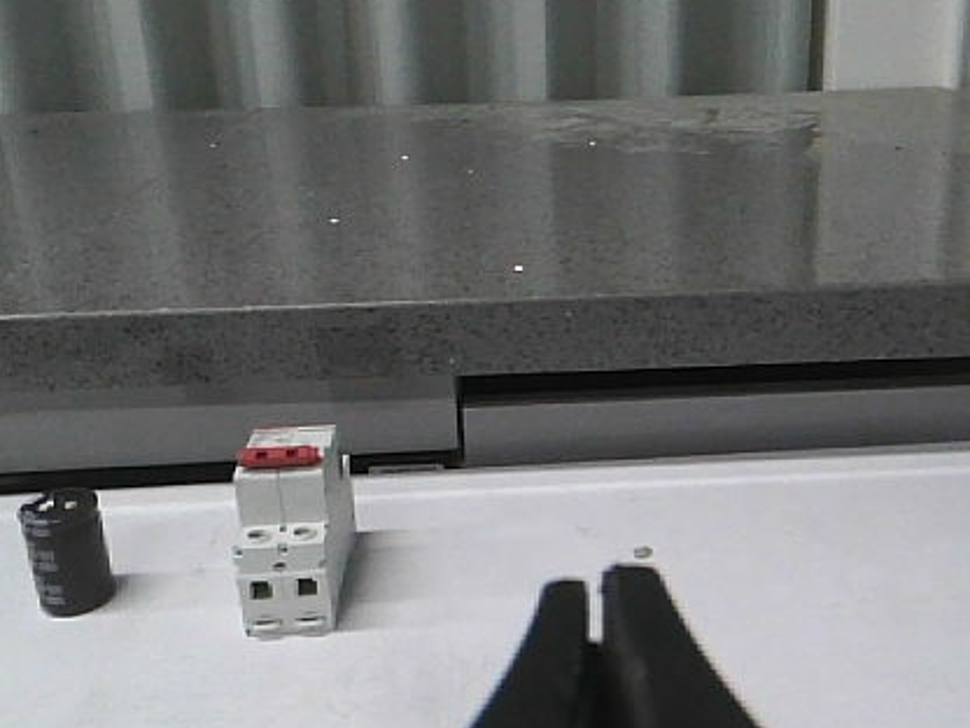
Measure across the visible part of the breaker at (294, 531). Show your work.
Physical span ≈ 8.3 cm
Opposite edges: (289, 427), (299, 632)
Span in pixels = √((299 - 289)² + (632 - 427)²) = 205 px
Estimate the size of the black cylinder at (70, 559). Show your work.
Physical span ≈ 5.2 cm
Opposite edges: (53, 490), (83, 612)
Span in pixels = √((83 - 53)² + (612 - 490)²) = 126 px
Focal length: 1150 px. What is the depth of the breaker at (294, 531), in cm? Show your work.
Distance from the camera = focal length × physical span / span in pixels = 1150 × 8.3 / 205 = 46.6 cm
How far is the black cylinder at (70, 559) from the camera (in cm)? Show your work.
Distance from the camera = focal length × physical span / span in pixels = 1150 × 5.2 / 126 = 47.5 cm
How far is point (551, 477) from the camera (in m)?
0.586
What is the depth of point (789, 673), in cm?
43.6
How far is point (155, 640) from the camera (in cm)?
46.4
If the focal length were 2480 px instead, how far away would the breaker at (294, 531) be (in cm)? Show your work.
Distance from the camera = focal length × physical span / span in pixels = 2480 × 8.3 / 205 = 100.4 cm
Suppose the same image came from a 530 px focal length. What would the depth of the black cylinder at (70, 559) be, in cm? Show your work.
Distance from the camera = focal length × physical span / span in pixels = 530 × 5.2 / 126 = 21.9 cm
